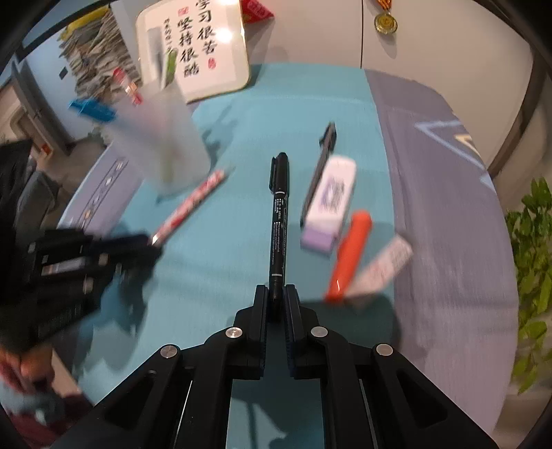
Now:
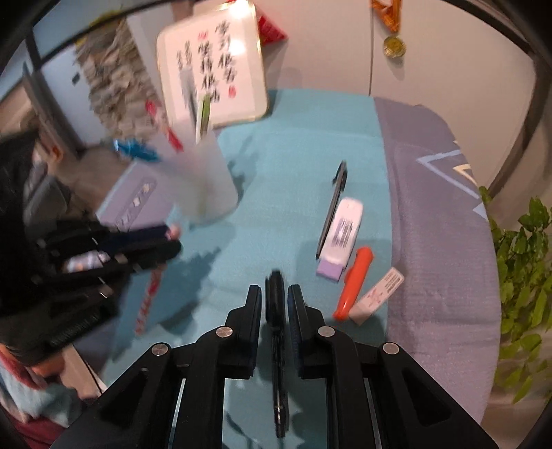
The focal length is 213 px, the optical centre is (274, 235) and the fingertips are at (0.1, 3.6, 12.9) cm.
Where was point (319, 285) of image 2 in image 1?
[306, 259]
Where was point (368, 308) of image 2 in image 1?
[370, 288]
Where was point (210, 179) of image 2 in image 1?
[176, 142]
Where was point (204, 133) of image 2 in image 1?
[168, 85]
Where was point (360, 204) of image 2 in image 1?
[353, 164]
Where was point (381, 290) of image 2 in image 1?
[386, 267]
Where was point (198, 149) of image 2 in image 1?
[161, 101]
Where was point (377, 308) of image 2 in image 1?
[382, 287]
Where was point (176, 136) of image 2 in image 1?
[140, 96]
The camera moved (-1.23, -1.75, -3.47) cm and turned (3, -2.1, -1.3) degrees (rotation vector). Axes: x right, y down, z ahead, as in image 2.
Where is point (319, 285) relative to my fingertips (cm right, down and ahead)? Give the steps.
Same point in image 1: (306, 259)
Lens distortion: too large to triangulate
Depth by eye ~ 17.0 cm
Right of the camera ~ 3.8 cm
Down from the camera ~ 4.1 cm
Offset = (right, down, depth) - fingertips = (3.8, 4.1, 17.0) - (0.1, 3.6, 12.9) = (3.7, 0.5, 4.1) cm
Between the fingers? no
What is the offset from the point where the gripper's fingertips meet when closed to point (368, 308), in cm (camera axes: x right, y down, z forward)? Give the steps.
Same point in image 1: (370, 288)
Lens distortion: too large to triangulate
Depth by eye ~ 14.4 cm
Right of the camera ~ 7.2 cm
Down from the camera ~ 5.5 cm
Offset = (right, down, depth) - fingertips = (7.2, 5.5, 14.4) - (0.1, 3.6, 12.9) = (7.1, 1.9, 1.5) cm
Between the fingers? no
